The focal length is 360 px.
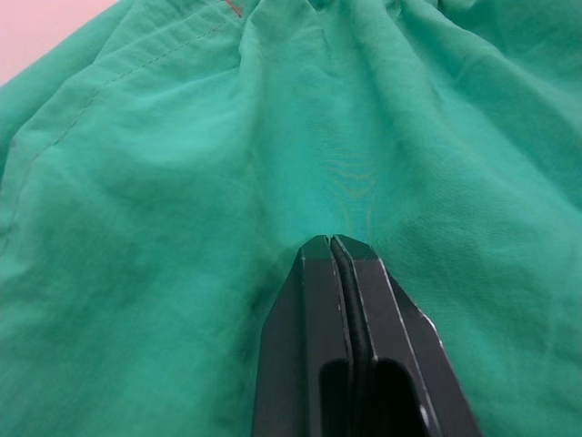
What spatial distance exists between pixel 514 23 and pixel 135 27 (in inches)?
5.31

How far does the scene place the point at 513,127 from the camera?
0.11 metres

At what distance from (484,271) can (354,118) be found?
6.1 centimetres

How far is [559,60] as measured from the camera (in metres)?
0.12

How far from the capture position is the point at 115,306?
0.07m

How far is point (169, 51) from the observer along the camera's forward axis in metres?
0.11

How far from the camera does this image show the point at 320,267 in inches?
2.76

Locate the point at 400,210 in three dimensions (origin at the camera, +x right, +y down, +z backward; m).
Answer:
(0.029, -0.002, -0.092)

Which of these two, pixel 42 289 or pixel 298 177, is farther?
pixel 298 177

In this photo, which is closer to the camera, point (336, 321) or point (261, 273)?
point (336, 321)

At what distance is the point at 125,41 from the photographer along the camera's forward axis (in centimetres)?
10.8

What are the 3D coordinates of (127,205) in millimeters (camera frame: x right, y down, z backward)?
(-36, -3, -78)

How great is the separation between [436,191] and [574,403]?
0.05 metres

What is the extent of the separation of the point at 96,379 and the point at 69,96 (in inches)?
2.68

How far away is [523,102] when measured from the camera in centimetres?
11.0

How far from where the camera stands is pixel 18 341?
66 mm

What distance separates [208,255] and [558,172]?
9.7 centimetres

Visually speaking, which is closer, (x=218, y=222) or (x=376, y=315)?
(x=376, y=315)

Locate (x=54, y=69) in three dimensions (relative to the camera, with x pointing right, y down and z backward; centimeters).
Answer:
(-6.4, -4.0, -9.6)

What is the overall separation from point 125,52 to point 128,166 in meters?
0.05

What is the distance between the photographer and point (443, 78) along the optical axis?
12.5 cm
